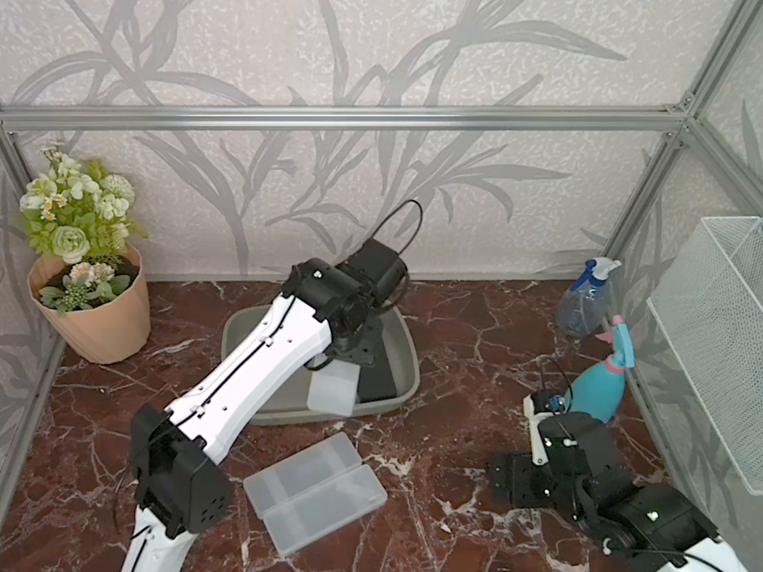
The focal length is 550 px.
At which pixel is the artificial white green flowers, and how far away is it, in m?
(77, 218), 0.924 m
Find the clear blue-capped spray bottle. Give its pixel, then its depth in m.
(580, 311), 1.164 m
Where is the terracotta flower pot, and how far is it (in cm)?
(117, 326), 95.9 cm
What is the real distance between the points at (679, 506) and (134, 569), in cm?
55.3
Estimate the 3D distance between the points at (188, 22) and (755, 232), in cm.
90.2
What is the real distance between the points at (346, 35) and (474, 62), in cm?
22.0
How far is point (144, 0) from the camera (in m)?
0.838
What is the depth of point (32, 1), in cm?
83.6
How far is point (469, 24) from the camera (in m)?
0.872
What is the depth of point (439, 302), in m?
1.194
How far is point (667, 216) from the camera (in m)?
1.056
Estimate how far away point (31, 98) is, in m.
0.954
